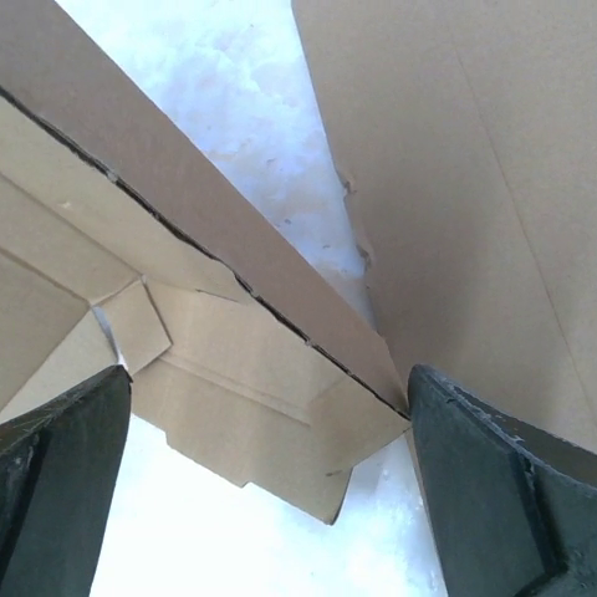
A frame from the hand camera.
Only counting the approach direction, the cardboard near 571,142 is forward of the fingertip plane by 3.4 in.
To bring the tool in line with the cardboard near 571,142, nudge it right.
